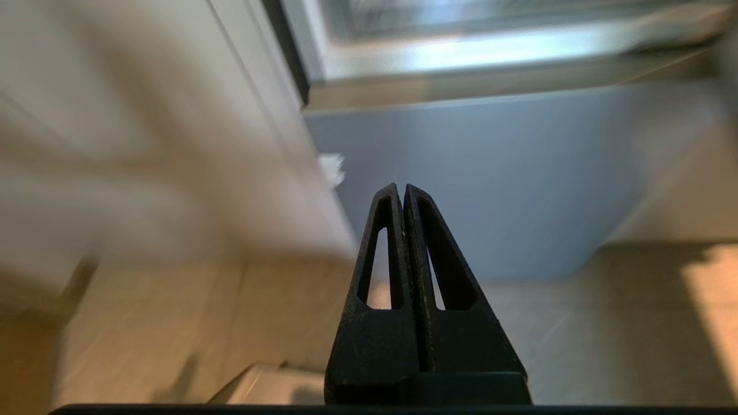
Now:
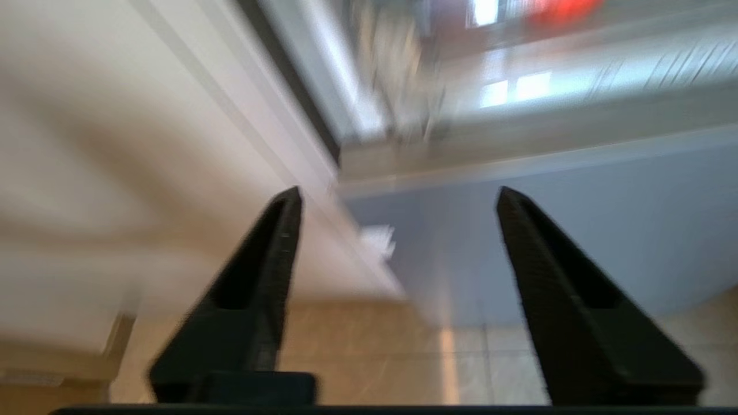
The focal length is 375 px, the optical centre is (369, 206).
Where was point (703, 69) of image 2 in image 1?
[548, 56]
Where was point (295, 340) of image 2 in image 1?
[252, 290]
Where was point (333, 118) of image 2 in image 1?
[306, 64]
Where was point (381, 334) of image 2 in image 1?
[330, 286]
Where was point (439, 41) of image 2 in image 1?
[383, 17]
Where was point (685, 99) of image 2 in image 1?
[535, 73]
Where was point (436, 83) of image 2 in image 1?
[380, 46]
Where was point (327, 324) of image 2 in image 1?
[282, 277]
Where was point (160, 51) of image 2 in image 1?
out of view
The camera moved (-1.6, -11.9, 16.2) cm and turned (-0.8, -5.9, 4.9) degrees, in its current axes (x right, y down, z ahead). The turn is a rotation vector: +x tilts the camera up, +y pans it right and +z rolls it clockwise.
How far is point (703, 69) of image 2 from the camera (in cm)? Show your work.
In image 1: (548, 56)
Lens distortion: small
Corrected for the turn = (548, 56) rotated by (0.8, 5.9, -4.9) degrees = (584, 24)
Disparity in x = 584 − 703 = -119 px
Pixels from centre = 584 − 369 = 215 px
Depth = (focal length × move right − pixels from centre × move ahead) / disparity = (375 × (-1.6) − 215 × 16.2) / (-119) = (-600 − 3483) / (-119) = -4083 / (-119) = 34.3 cm
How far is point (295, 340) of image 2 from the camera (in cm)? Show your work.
In image 1: (252, 290)
Lens distortion: small
Corrected for the turn = (252, 290) rotated by (0.8, 5.9, -4.9) degrees = (301, 290)
Disparity in y = 290 − 340 = -50 px
Pixels from centre = 290 − 206 = 84 px
Depth = (focal length × move down − pixels from centre × move ahead) / disparity = (375 × (-11.9) − 84 × 16.2) / (-50) = (-4462.5 − 1360.8) / (-50) = -5823.3 / (-50) = 116.5 cm
